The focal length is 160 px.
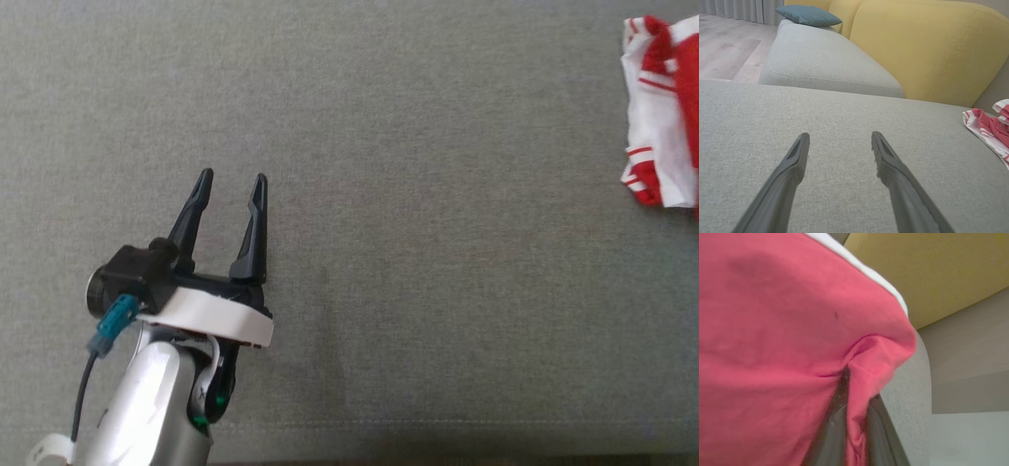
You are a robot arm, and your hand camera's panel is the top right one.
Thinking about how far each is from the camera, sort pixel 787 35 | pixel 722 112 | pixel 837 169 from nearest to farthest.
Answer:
pixel 837 169, pixel 722 112, pixel 787 35

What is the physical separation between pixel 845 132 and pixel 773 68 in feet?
1.304

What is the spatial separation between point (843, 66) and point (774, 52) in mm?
276

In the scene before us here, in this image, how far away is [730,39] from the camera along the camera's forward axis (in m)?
1.642

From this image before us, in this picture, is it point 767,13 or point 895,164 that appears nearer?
point 895,164

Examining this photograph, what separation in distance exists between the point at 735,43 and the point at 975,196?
2188 mm

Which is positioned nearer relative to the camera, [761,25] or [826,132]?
[826,132]

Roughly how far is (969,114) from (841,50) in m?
0.606

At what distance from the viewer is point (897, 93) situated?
664 mm

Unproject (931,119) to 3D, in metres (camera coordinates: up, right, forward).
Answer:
(-0.008, 0.170, 0.364)

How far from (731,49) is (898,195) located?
1948 mm

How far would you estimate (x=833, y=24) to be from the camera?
5.082ft

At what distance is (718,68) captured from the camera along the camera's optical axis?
1.060 m

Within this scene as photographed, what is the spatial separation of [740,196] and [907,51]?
2.601 feet

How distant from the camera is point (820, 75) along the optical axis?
1.748 ft

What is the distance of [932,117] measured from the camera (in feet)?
1.247

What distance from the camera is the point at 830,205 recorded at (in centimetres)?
14.9

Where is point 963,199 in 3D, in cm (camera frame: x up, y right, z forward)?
(-10.4, 13.7, 20.0)

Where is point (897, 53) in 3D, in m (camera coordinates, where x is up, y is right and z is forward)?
(0.308, 0.212, 0.810)

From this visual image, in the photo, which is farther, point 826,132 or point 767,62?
point 767,62

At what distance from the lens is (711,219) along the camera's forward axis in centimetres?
11.0

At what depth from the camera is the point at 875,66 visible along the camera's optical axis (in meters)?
0.742

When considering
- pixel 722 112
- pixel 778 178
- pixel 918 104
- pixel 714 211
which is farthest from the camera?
pixel 918 104
